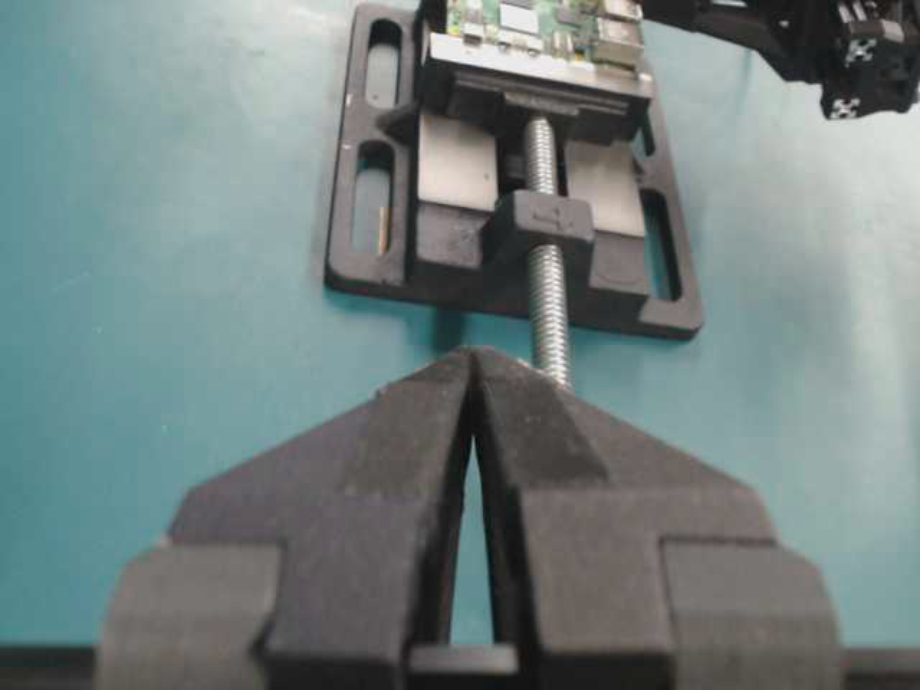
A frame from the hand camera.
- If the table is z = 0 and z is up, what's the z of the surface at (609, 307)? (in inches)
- 0.7 in
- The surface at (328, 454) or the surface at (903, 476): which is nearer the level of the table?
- The surface at (903, 476)
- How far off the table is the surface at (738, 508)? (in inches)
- 9.2 in
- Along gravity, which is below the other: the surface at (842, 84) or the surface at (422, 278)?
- The surface at (422, 278)
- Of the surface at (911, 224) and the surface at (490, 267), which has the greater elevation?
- The surface at (490, 267)
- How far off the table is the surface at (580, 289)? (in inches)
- 1.0 in
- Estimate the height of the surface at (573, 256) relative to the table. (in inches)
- 1.7 in
